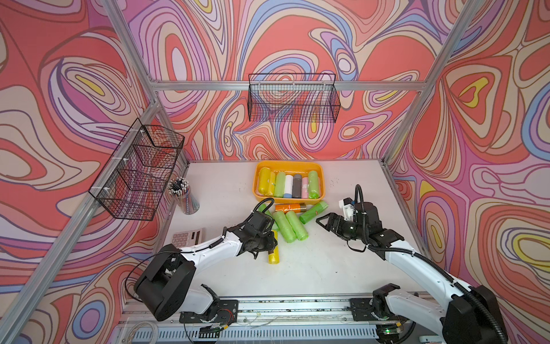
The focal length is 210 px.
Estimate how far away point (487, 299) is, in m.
0.41
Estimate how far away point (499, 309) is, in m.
0.41
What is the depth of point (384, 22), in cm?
76.6
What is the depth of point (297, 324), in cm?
72.5
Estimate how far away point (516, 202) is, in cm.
58.3
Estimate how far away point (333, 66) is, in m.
0.88
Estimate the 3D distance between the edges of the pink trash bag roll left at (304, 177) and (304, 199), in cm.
12.2
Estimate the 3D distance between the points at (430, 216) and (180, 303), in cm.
100.4
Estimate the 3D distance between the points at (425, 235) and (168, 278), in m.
1.04
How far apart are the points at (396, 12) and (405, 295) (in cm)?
93.6
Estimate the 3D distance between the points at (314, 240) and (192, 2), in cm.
100.2
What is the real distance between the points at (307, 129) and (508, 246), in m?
0.85
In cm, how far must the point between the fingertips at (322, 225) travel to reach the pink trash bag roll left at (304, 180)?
30.4
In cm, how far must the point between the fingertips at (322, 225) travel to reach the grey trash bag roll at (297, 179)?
32.6
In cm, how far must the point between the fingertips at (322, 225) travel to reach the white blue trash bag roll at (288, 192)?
26.4
